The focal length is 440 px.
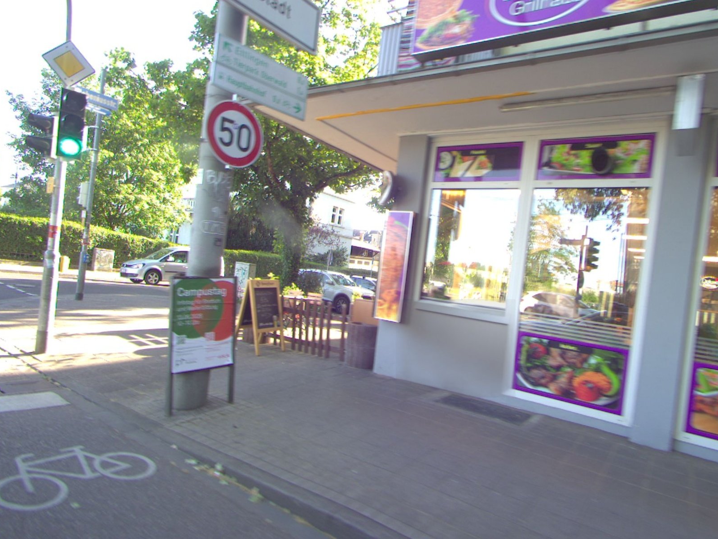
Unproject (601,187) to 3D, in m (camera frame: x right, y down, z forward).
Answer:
(2.58, -0.84, 4.59)

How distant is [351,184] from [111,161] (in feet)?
50.3

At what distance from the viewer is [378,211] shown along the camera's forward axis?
86.3 feet

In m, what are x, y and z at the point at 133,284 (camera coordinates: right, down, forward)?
(-9.30, 0.60, 18.89)

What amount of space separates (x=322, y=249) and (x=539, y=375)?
1676 inches

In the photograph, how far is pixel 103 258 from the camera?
2179cm

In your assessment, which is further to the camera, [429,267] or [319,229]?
[319,229]

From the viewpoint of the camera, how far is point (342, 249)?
4250 cm

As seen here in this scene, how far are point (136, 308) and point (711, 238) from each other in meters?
11.2

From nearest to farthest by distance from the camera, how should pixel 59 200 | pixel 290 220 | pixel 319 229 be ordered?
1. pixel 290 220
2. pixel 59 200
3. pixel 319 229

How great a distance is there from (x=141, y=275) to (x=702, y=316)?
63.3 ft

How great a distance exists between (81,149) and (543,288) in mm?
7636

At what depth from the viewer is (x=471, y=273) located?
29.7 feet

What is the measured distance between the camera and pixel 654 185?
14.3 ft

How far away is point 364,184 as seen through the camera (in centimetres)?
1455

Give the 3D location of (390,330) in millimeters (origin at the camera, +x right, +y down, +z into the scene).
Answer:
(435, 794, 5968)

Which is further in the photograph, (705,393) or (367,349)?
(367,349)

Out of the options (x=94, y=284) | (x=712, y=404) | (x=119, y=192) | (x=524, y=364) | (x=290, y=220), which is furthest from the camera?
(x=119, y=192)

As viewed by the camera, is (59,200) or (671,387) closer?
(671,387)

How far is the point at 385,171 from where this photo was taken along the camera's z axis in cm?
600

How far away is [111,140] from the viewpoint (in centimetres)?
2415

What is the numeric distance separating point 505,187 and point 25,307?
383 inches

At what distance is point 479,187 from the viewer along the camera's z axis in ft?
18.0
